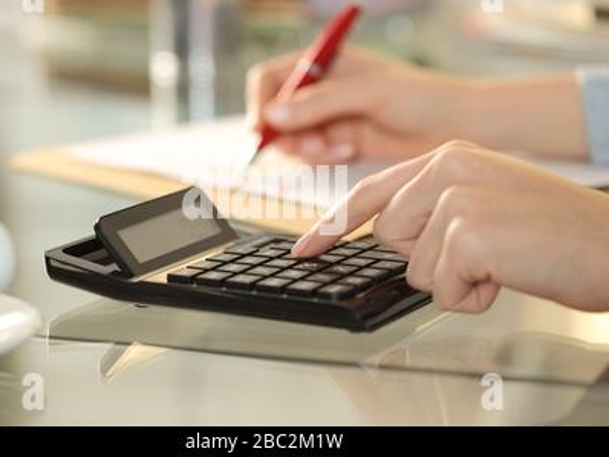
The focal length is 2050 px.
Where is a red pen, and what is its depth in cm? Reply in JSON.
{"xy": [311, 66], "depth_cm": 124.6}
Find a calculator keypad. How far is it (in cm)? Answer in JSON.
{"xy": [293, 271], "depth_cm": 90.5}
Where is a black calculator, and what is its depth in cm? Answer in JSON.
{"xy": [233, 268], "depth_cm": 91.2}
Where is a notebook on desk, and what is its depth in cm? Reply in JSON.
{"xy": [222, 162], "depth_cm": 117.9}
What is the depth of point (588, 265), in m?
0.882
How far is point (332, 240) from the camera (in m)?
0.922
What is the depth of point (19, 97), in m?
1.453
